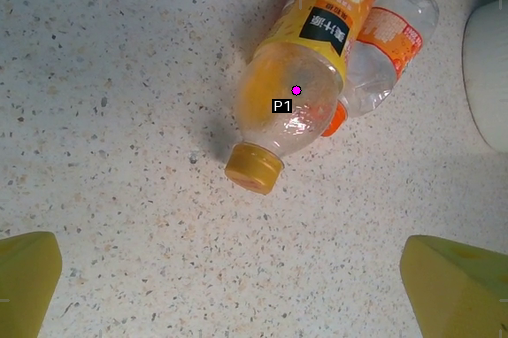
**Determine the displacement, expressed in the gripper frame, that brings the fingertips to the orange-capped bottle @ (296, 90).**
Right: 4 centimeters, up: 0 centimeters, forward: 12 centimeters

